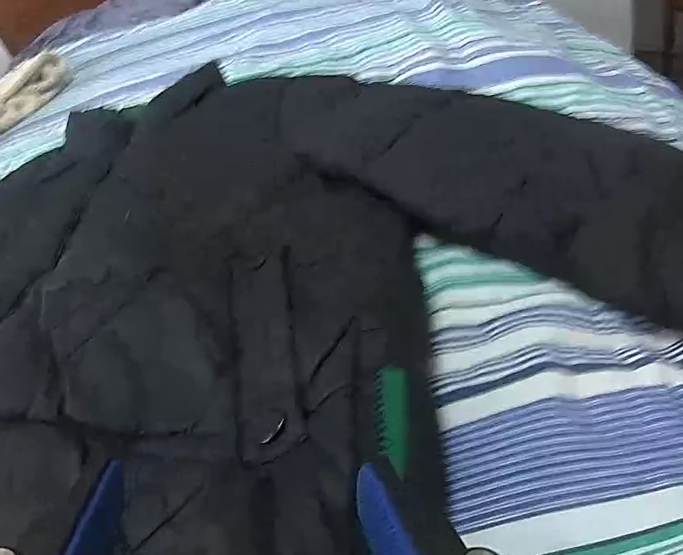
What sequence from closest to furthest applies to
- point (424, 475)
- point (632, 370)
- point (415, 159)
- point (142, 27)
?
point (424, 475) → point (632, 370) → point (415, 159) → point (142, 27)

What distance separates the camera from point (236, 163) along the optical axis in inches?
15.11

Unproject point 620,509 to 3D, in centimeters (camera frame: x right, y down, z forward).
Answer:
(11.1, 8.2, 15.2)

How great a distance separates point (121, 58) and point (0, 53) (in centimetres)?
126.1

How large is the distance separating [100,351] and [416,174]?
221 millimetres

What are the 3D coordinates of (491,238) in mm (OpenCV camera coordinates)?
(88, -23, 280)

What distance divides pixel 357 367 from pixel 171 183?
25.6cm

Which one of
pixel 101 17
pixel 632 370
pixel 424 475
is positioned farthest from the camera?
pixel 101 17

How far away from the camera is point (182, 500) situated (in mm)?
166

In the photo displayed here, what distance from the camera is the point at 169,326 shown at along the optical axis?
240mm

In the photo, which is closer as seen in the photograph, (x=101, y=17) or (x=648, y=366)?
(x=648, y=366)

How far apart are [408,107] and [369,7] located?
52.4 cm

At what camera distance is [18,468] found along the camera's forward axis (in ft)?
0.576

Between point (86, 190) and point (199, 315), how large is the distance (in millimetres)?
272

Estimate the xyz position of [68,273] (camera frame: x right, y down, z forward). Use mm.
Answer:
(-180, -5, 296)

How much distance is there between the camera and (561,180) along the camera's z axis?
296 millimetres

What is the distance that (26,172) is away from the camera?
1.676 feet

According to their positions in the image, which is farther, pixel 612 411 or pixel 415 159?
pixel 415 159

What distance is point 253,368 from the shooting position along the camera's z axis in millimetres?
214

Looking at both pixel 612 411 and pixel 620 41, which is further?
pixel 620 41

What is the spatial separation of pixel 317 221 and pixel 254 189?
0.073 meters

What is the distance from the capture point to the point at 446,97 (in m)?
0.401

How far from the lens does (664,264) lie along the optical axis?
9.19 inches
